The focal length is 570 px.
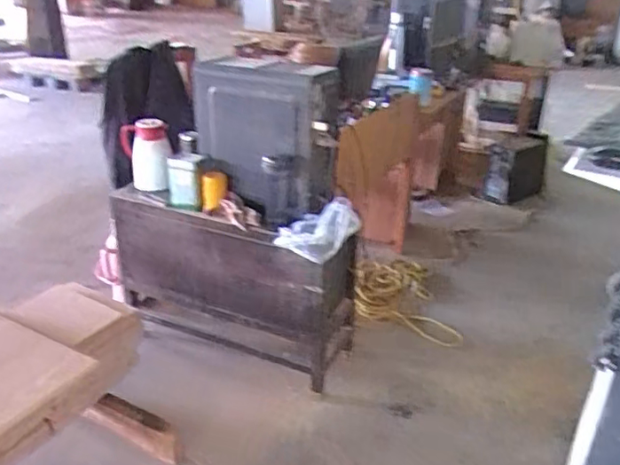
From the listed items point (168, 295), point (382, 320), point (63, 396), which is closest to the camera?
point (63, 396)

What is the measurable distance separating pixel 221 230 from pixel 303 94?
0.510m

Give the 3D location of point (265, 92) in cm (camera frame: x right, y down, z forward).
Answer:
(-13.3, -41.8, 169.9)

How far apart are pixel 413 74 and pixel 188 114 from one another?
1091 millimetres

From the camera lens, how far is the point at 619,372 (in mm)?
1133

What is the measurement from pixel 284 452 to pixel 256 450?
90 millimetres

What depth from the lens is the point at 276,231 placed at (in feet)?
5.724

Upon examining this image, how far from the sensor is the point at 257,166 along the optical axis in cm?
181.5

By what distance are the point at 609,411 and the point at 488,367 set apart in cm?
92.5

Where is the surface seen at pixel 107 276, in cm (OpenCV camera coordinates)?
(-84.7, 18.3, 238.7)

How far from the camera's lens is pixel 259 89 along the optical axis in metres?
1.707

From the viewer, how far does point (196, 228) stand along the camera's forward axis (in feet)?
6.163

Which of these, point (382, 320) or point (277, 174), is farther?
point (382, 320)

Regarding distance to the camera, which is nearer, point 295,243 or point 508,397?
point 295,243

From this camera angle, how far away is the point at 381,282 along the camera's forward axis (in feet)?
8.411

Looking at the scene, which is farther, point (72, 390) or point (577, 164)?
point (72, 390)

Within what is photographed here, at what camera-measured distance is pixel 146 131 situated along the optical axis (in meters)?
2.034

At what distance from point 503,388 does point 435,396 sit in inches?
10.86

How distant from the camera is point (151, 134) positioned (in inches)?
80.16

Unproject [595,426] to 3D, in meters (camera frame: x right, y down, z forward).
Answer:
(0.618, 0.419, 1.220)

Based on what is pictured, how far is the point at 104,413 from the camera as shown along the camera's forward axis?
5.798 feet

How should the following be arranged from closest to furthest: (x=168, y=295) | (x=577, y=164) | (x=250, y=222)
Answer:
(x=577, y=164) → (x=250, y=222) → (x=168, y=295)

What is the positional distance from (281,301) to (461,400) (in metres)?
0.710
